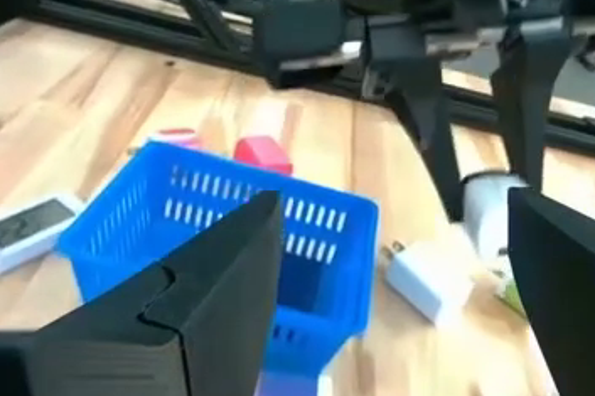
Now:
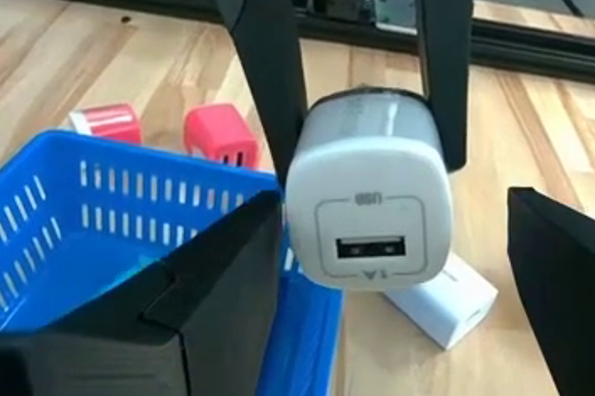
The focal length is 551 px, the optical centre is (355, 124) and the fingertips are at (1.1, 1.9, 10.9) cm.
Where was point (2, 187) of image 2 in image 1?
[124, 181]
